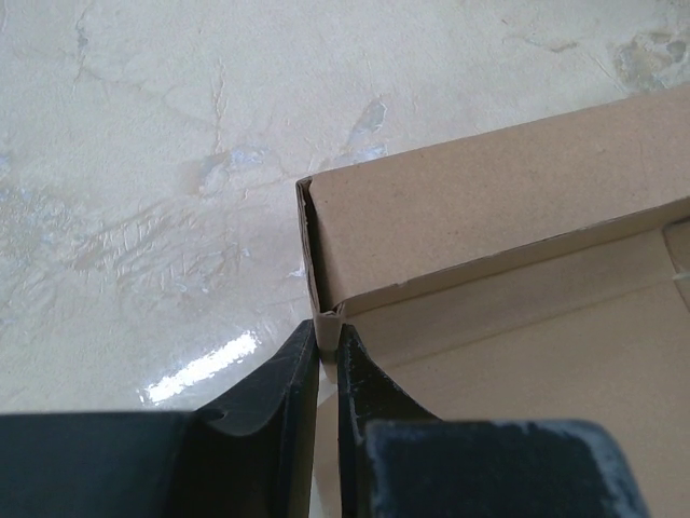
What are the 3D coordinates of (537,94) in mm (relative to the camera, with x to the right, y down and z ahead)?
(113, -102, 254)

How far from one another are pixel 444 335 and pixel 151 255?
0.166 m

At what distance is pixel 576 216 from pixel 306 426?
86 mm

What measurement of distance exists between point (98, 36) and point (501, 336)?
301mm

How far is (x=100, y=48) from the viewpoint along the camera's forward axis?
259 millimetres

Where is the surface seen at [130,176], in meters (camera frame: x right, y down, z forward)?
(-0.129, -0.050, 0.244)

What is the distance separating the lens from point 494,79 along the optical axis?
256 millimetres

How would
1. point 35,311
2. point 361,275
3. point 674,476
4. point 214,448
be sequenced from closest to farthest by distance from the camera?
point 214,448
point 361,275
point 674,476
point 35,311

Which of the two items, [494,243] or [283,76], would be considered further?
[283,76]

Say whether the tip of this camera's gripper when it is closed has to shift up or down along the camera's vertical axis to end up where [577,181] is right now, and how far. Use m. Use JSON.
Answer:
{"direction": "up", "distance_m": 0.042}

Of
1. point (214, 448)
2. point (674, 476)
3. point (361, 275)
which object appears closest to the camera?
point (214, 448)

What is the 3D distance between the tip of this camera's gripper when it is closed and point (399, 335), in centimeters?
7.3

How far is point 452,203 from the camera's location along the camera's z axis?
3.55 inches

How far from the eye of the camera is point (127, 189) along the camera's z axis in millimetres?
242

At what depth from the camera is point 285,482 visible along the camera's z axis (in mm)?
78

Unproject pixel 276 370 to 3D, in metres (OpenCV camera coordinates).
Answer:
(-0.018, 0.025, 0.098)

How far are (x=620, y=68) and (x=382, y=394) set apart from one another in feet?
0.912

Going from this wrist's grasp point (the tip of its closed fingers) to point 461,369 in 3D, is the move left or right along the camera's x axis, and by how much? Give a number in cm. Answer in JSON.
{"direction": "right", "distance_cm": 6.3}

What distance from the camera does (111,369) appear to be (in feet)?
0.732

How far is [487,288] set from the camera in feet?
0.725

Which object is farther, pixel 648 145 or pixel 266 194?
pixel 266 194

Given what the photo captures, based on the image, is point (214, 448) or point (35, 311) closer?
point (214, 448)

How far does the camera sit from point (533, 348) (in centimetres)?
21.6

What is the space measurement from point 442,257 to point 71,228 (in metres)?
0.235

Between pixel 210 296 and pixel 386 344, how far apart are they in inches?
3.92

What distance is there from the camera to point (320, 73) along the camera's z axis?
0.256 meters

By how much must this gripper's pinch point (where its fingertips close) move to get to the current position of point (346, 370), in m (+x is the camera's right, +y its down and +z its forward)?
(0.007, 0.001, -0.049)
